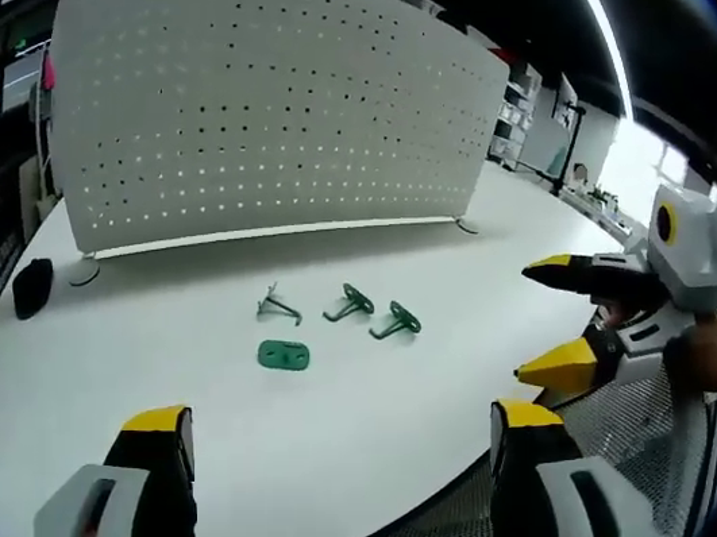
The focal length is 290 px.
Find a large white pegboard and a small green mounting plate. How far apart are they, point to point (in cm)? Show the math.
Large white pegboard: at (236, 93), depth ≈ 26.2 cm
Small green mounting plate: at (276, 354), depth ≈ 23.6 cm
Difference across the image ≈ 28.1 cm
Depth difference = 26.2 - 23.6 = 2.6 cm
Distance = √(difference across the image² + depth difference²) = √(28.1² + 2.6²) = 28.2 cm
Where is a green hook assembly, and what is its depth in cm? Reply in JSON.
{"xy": [359, 302], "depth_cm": 30.2}
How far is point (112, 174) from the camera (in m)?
0.242
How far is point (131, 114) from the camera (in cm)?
21.4
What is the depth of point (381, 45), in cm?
28.7
